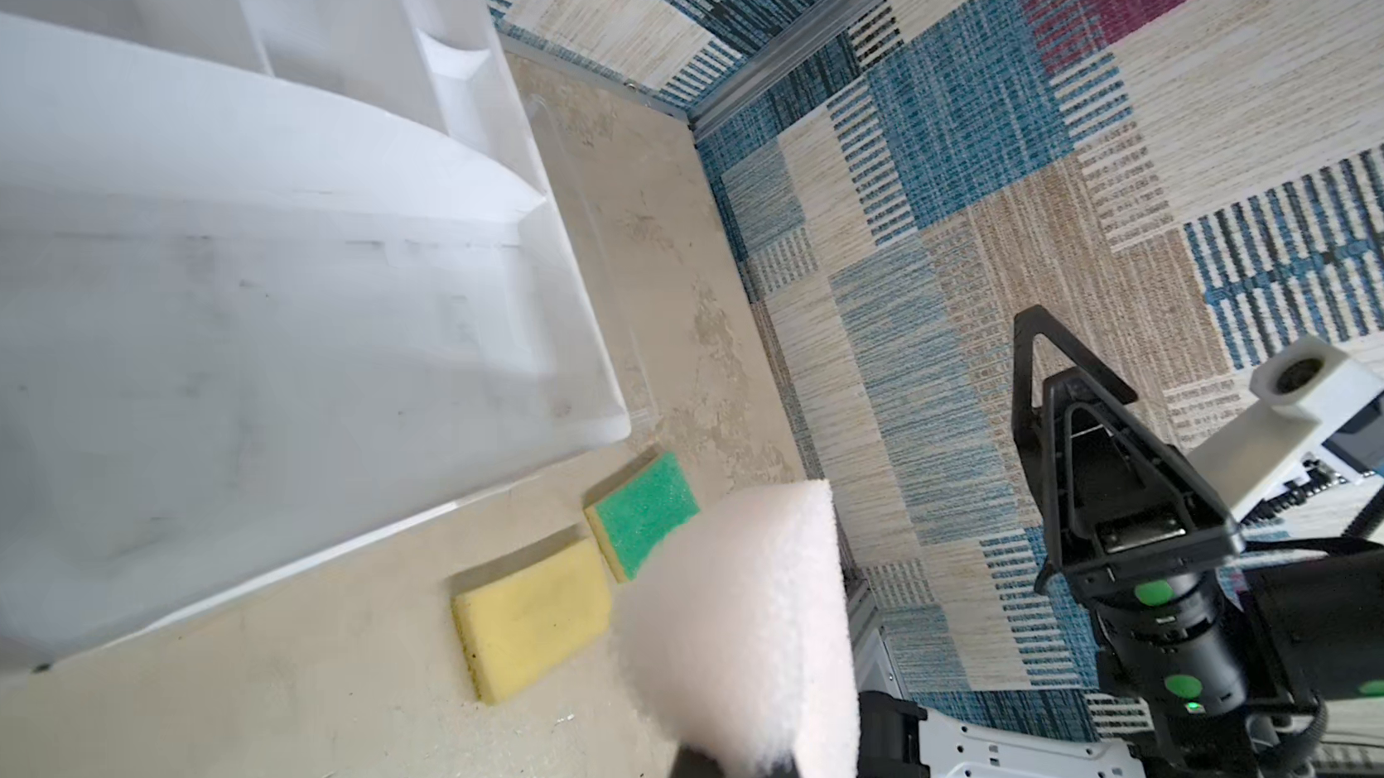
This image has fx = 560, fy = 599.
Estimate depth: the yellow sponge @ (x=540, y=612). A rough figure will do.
40 centimeters
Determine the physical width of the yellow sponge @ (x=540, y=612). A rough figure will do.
7 centimeters
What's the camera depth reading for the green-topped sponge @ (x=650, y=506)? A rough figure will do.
52 centimeters
